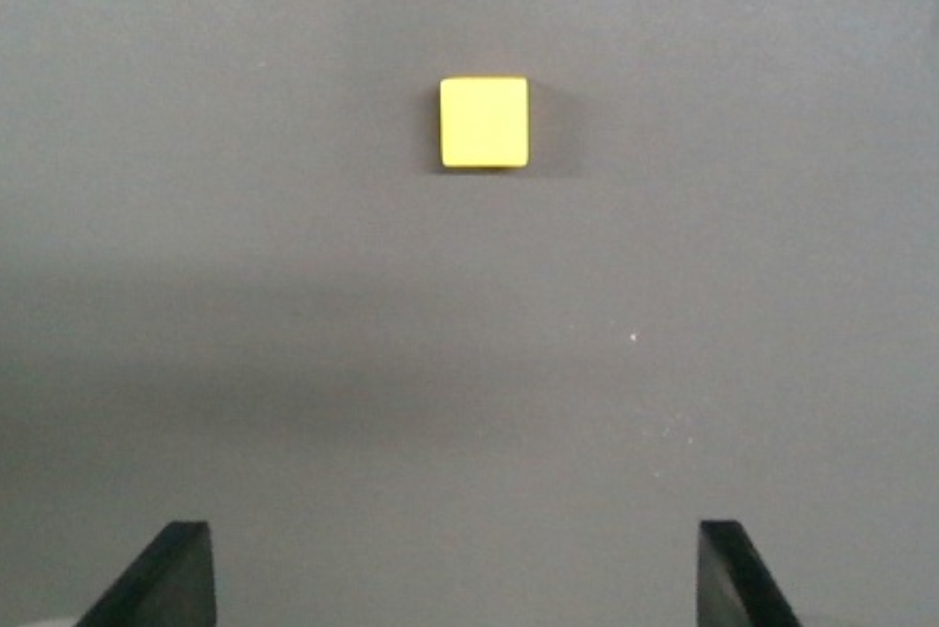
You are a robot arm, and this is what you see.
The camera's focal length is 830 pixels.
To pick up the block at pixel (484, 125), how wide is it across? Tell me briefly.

The width of the block at pixel (484, 125) is 5.1 cm.

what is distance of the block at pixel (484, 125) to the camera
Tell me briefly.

The distance between the lens and the block at pixel (484, 125) is 47.1 cm.

